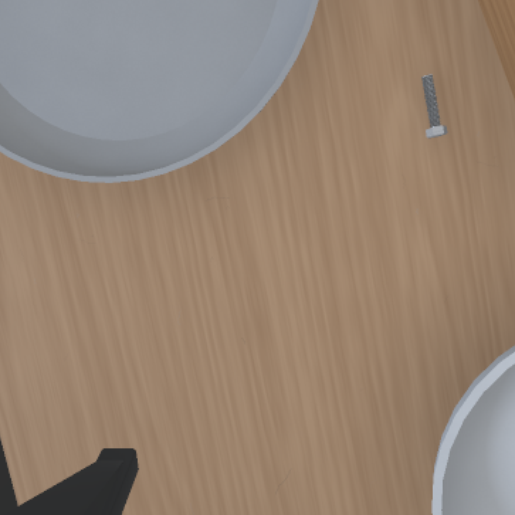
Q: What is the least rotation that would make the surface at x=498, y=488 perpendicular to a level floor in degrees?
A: approx. 65 deg
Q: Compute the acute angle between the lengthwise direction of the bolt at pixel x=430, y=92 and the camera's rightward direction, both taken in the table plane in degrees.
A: approx. 78 deg
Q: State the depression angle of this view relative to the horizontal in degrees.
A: approx. 77 deg
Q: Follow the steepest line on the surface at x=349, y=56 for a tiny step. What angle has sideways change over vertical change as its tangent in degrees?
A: approx. 90 deg
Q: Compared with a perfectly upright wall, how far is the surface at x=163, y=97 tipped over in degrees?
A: approx. 90 deg
